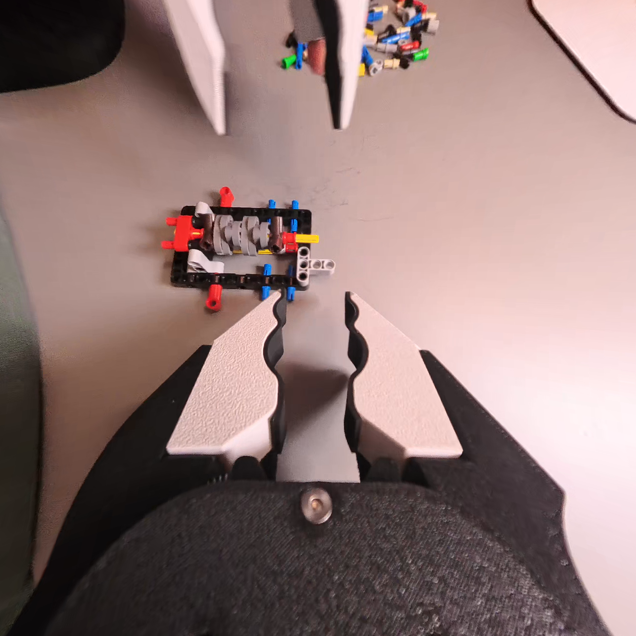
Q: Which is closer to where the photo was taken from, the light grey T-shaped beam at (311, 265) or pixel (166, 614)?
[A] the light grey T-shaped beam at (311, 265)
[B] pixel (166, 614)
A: [B]
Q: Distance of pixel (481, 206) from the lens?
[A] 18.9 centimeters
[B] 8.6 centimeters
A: [A]
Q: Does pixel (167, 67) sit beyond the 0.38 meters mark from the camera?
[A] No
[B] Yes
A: [A]
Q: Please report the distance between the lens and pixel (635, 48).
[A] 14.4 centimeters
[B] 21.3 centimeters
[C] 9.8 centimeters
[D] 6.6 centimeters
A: [B]
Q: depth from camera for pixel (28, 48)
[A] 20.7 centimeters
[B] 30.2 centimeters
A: [A]
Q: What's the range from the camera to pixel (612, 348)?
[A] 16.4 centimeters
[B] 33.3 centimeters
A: [A]
